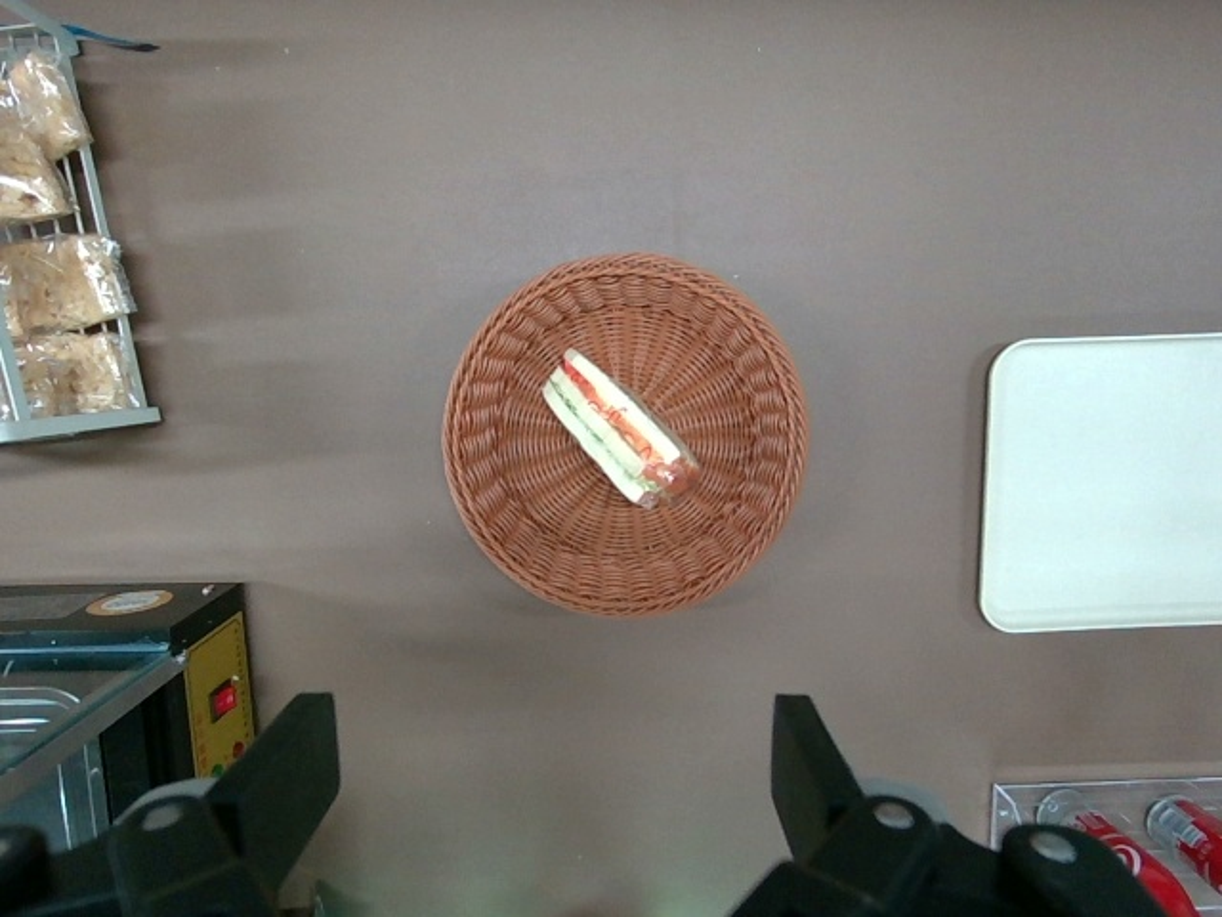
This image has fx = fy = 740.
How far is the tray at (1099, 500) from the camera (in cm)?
65.1
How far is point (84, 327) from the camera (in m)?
0.558
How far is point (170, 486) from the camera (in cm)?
62.1
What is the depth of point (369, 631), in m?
0.646
